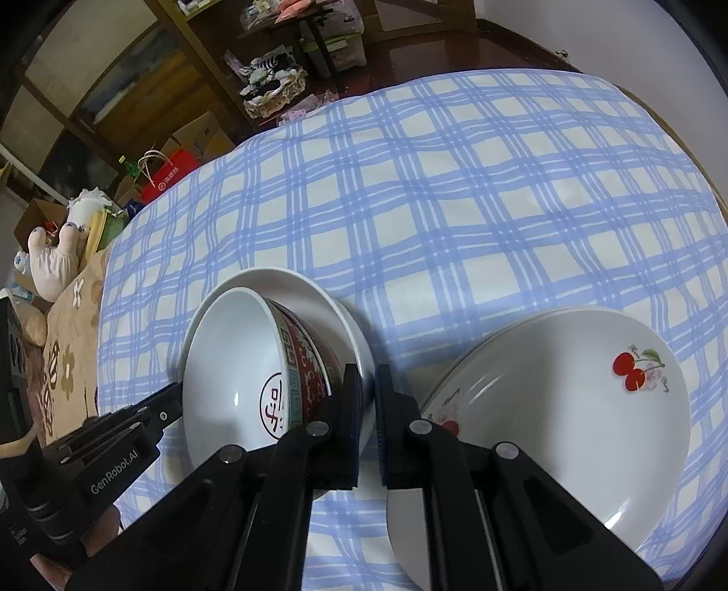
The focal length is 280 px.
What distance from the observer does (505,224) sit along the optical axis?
0.172m

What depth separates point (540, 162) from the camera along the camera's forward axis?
0.178m

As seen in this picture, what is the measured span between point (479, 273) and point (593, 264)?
0.086m

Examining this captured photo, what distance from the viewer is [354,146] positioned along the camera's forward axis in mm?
231

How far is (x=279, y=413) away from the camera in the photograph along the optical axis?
14.6 cm

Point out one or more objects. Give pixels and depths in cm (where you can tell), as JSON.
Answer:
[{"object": "basket", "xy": [273, 96], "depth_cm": 82.3}, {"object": "larger plain white bowl", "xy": [314, 296], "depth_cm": 14.6}, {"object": "cherry-printed plate", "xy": [569, 409], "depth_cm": 11.9}, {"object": "soft toy", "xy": [59, 259]}]

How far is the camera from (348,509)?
0.480 ft

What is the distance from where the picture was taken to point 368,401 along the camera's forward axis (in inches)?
4.77

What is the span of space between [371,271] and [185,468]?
23.6 centimetres

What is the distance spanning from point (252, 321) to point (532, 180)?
0.737 feet

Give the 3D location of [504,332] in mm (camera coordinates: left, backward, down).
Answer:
(-63, -114, 14)

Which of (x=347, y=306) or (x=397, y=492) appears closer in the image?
(x=397, y=492)

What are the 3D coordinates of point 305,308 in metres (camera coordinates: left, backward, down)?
(0.032, -0.154, 0.004)

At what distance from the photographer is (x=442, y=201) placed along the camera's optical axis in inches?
7.46

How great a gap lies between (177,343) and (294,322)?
0.177m

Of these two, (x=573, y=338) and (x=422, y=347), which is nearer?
(x=573, y=338)

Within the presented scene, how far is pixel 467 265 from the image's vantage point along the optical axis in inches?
6.49

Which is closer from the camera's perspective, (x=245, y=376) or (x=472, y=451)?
(x=472, y=451)
